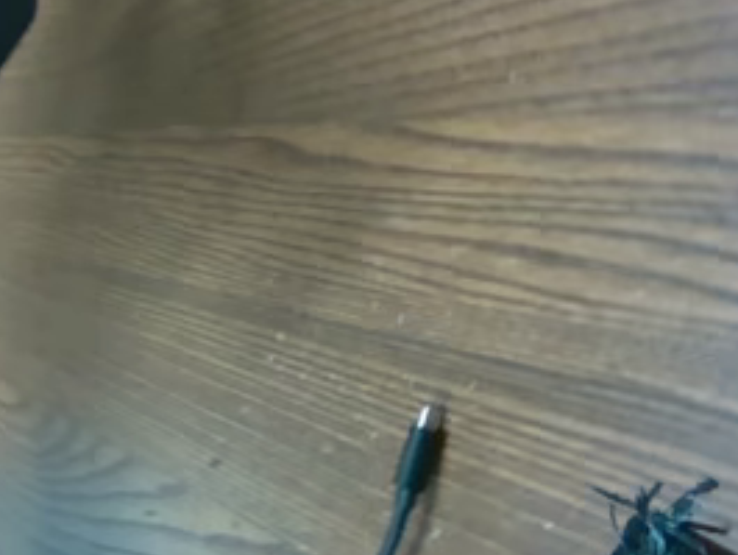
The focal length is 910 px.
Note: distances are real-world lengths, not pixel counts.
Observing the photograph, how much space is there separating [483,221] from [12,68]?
15.48 inches

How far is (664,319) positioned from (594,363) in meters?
0.024

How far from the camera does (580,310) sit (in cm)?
27.6

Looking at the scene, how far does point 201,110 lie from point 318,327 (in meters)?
0.123

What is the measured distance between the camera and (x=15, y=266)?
54.7cm

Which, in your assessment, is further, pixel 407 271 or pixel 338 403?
pixel 338 403

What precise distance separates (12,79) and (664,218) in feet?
1.460

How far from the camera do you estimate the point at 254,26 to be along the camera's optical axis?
1.244 ft

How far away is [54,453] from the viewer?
503 mm

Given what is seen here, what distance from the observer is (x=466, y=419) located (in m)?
0.303

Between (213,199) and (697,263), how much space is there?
21.2cm

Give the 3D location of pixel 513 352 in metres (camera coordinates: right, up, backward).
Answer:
(0.042, -0.022, -0.291)

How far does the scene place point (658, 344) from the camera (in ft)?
0.853

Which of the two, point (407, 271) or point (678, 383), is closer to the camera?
point (678, 383)

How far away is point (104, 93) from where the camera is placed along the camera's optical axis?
47.1 centimetres

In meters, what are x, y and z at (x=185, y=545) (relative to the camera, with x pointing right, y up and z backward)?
(-0.084, -0.122, -0.411)

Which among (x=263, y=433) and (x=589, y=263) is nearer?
(x=589, y=263)

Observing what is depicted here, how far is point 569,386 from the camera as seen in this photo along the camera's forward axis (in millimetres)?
278

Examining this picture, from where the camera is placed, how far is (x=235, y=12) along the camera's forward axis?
1.276ft

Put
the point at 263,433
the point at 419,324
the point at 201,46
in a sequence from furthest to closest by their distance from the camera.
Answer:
the point at 201,46 > the point at 263,433 > the point at 419,324

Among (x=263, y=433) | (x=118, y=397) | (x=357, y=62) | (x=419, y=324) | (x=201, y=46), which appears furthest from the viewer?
(x=118, y=397)

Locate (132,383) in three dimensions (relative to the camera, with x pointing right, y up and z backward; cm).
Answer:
(-11.9, -5.4, -44.5)
